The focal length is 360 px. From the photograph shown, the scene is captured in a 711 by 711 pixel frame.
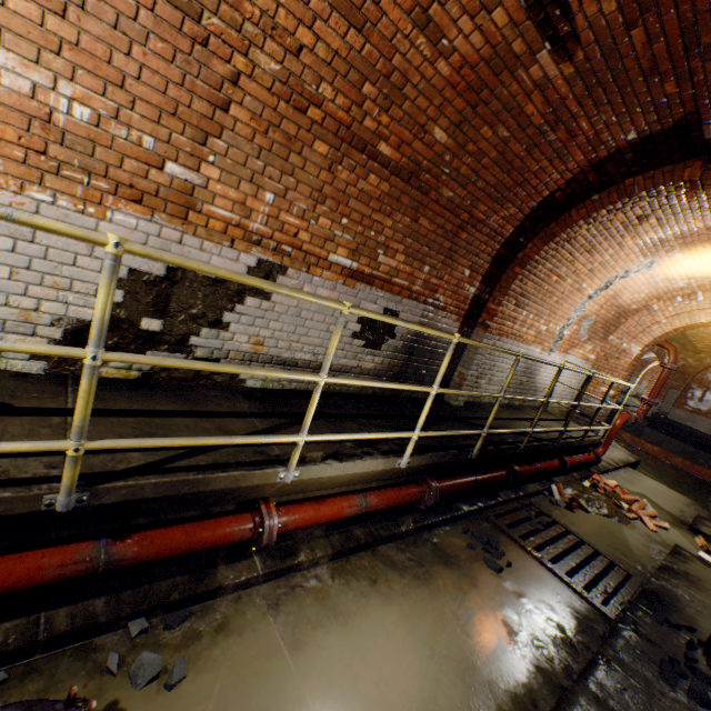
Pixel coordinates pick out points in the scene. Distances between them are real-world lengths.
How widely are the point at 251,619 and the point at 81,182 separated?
3.17 m

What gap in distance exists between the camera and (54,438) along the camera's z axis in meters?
2.04

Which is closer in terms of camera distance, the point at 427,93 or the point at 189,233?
the point at 189,233

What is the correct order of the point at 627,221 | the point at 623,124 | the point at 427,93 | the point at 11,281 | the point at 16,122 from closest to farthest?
the point at 16,122 < the point at 11,281 < the point at 427,93 < the point at 623,124 < the point at 627,221

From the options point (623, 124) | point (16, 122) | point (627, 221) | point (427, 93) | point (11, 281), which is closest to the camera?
point (16, 122)

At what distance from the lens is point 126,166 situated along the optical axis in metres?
2.46

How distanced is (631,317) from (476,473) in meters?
7.27

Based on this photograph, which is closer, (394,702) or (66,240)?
(394,702)

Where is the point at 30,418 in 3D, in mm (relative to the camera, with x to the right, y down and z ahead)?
(-1941, 375, 2123)

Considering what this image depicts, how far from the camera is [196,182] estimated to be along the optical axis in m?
2.73

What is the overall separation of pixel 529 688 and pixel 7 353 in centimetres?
450

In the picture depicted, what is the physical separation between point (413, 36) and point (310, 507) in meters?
3.73

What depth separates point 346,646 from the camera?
8.18ft

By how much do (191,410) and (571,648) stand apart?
3899 mm

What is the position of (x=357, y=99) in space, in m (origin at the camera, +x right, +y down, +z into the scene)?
(0.01, -2.10, 2.91)

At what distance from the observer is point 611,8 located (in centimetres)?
252

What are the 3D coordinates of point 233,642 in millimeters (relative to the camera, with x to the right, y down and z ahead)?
(-777, 1833, 2270)

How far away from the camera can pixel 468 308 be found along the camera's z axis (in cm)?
535

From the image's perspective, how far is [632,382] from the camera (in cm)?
3309

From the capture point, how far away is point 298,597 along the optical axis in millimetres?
2727

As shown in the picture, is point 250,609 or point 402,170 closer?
point 250,609

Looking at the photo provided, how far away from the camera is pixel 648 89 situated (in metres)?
3.13

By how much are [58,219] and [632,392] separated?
152 ft
